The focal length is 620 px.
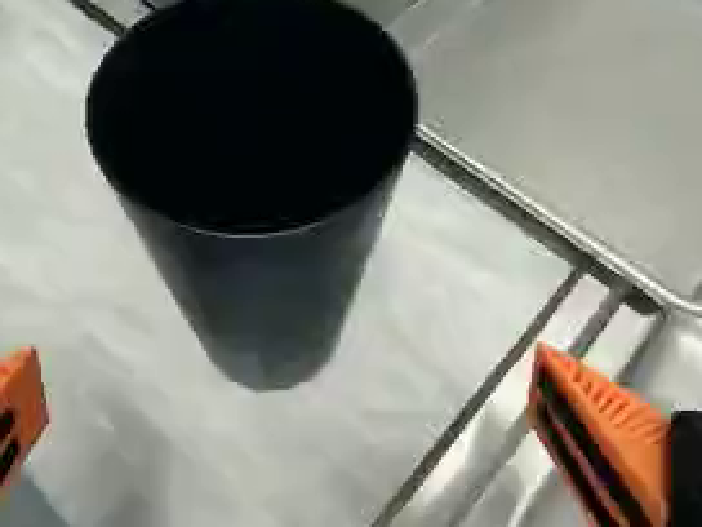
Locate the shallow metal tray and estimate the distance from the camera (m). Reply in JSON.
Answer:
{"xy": [646, 68], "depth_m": 0.402}

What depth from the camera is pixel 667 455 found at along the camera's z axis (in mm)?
138

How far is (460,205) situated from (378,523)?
16.7 cm

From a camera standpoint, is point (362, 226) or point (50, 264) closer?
point (362, 226)

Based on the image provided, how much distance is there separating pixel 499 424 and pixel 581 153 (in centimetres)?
16.6

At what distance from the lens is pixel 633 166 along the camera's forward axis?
0.364 metres

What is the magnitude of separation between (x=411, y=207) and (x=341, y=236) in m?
0.188

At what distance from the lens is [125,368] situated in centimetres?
29.2

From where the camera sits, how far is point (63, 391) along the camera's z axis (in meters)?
0.285

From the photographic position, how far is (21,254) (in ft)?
1.023

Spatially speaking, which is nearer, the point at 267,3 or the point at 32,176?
the point at 267,3

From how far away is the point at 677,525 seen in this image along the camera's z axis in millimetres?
125

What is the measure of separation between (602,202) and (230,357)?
221 millimetres

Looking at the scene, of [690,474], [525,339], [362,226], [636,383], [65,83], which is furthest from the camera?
[636,383]

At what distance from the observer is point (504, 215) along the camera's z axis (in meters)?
0.347

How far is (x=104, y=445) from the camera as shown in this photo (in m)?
0.277

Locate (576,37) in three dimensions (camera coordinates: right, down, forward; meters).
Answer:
(0.145, -0.147, 0.411)

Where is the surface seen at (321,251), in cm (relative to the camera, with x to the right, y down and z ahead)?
(-0.8, -0.3, 16.1)
